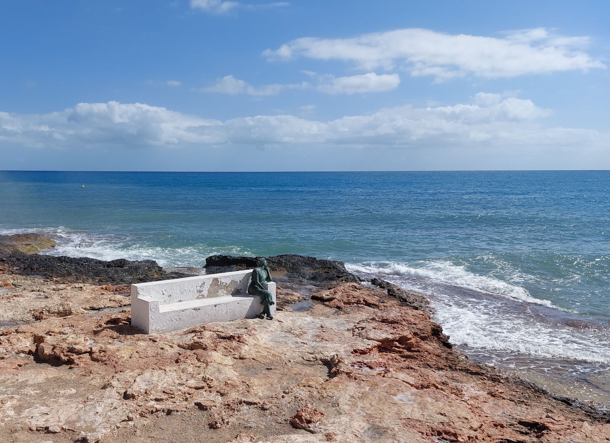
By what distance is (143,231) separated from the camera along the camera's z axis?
2923cm

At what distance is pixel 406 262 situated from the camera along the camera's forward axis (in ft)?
66.8

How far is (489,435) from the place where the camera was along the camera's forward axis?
6016mm

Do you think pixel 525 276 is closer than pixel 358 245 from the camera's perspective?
Yes

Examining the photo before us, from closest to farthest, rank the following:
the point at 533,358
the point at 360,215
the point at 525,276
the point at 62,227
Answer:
the point at 533,358 < the point at 525,276 < the point at 62,227 < the point at 360,215

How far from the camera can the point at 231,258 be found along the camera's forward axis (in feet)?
59.5

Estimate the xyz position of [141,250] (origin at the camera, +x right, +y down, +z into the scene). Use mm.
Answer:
(-8308, 1456, 23234)

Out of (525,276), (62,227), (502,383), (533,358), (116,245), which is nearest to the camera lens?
(502,383)

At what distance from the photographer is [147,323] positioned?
8.74 metres

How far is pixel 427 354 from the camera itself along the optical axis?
903 centimetres

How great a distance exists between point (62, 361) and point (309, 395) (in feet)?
13.5

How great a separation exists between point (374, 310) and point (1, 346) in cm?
790

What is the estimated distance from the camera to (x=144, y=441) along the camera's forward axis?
545 cm

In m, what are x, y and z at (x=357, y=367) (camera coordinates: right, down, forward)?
(0.89, 2.49, 7.80)

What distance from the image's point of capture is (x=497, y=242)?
992 inches

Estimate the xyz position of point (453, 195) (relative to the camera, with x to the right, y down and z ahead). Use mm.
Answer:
(20641, -3557, 63531)

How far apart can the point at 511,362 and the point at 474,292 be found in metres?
5.91

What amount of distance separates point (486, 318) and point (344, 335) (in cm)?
541

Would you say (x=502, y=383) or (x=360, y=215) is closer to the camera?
(x=502, y=383)

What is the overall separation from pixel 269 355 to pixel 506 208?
134 feet

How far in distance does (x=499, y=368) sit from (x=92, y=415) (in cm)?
753

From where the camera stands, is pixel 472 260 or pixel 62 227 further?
pixel 62 227

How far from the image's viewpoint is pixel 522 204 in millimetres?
48656
